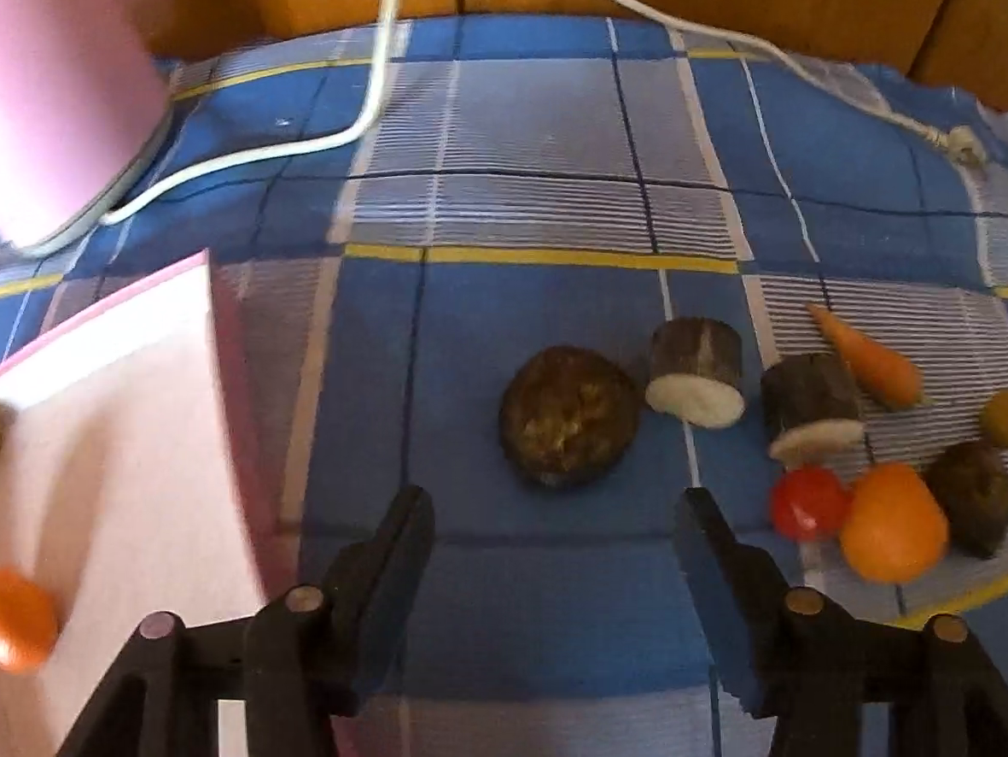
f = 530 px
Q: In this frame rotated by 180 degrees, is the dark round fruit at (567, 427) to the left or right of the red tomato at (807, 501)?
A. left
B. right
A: B
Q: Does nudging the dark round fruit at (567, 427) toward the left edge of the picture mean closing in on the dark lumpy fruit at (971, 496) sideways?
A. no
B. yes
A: A
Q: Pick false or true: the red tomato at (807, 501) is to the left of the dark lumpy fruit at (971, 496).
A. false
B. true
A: B
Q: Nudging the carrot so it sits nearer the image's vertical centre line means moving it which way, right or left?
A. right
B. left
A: B
